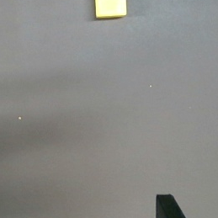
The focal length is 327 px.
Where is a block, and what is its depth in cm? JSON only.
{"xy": [111, 2], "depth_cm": 51.5}
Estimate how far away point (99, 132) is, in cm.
59.1
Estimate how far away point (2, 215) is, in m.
0.62
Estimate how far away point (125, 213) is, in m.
0.61
